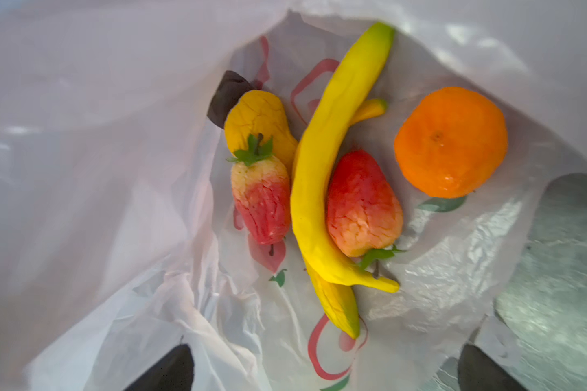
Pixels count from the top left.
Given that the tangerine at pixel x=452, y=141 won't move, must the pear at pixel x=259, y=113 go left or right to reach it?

right

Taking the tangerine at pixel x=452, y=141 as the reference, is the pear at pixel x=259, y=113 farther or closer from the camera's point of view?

farther

